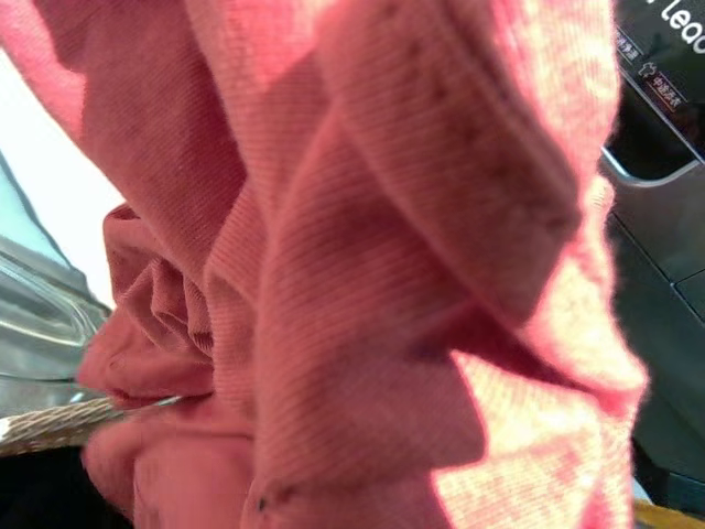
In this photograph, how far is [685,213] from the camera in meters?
0.188

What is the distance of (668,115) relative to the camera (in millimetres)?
183

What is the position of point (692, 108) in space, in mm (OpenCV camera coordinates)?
(144, -66, 177)

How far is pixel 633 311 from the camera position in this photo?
210 millimetres

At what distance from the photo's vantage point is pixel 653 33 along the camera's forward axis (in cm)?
17.9

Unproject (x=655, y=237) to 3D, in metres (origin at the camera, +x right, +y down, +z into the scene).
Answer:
(0.142, -0.014, 0.196)

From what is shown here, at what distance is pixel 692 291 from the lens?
0.193 meters

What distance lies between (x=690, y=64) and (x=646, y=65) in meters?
0.015

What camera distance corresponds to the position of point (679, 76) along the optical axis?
17.7 cm

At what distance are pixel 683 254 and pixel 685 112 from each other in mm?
61

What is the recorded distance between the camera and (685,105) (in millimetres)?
178

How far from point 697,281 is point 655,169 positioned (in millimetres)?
54

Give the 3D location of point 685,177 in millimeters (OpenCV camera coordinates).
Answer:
(147, -39, 185)

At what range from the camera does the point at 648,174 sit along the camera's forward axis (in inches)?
7.57

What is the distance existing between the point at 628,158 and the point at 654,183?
0.053ft

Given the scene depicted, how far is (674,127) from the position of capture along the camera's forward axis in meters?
0.182

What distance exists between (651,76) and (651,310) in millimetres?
106
